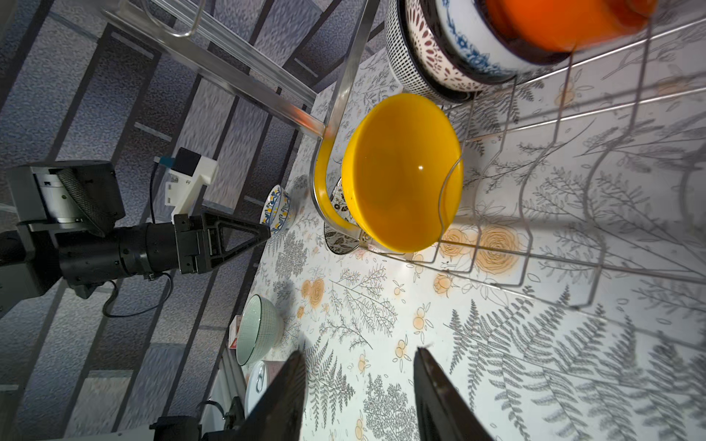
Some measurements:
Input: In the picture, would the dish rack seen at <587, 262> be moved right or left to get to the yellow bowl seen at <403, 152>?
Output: left
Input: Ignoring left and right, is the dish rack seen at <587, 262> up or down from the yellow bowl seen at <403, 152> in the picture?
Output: down
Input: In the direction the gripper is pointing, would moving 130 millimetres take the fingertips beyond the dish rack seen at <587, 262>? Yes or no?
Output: yes
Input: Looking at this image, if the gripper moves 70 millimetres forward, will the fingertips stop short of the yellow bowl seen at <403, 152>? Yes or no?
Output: yes
